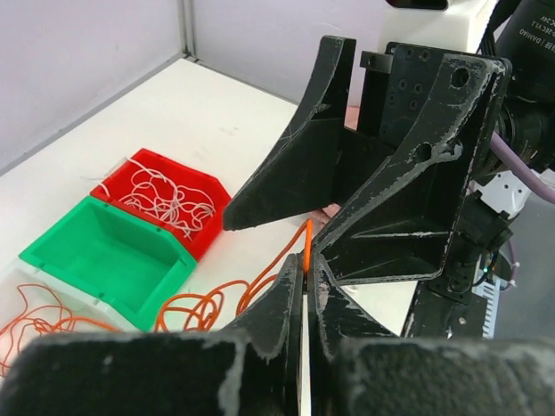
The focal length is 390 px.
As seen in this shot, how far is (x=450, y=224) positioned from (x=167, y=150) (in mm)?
664

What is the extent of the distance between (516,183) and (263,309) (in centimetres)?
53.1

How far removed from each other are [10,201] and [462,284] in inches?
29.44

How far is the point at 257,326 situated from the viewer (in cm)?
7.9

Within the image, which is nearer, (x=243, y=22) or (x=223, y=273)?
(x=223, y=273)

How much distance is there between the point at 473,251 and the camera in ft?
1.97

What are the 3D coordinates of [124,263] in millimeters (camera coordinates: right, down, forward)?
(-228, 83, 598)

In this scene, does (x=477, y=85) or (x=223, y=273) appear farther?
(x=223, y=273)

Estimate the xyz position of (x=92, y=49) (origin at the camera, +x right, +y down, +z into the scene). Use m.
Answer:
(-0.355, -0.306, 0.773)

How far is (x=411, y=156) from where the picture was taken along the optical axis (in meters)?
0.16

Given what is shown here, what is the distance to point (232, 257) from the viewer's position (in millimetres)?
621

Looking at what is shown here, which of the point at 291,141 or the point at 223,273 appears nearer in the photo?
the point at 291,141

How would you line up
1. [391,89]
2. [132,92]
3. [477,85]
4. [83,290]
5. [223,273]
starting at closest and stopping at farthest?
[477,85], [391,89], [83,290], [223,273], [132,92]

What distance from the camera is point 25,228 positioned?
62.5 cm

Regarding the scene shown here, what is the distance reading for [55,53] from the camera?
2.326 ft

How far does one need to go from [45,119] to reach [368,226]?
764 mm

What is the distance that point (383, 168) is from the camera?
0.530 ft

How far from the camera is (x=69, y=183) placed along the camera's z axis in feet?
2.27

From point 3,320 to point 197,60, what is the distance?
753mm

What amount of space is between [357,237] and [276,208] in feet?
0.22

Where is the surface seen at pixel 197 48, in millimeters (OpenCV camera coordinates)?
(-205, -414, 1019)

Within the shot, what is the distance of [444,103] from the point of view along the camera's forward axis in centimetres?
15.3

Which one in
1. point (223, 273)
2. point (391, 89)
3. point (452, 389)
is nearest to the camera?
point (452, 389)
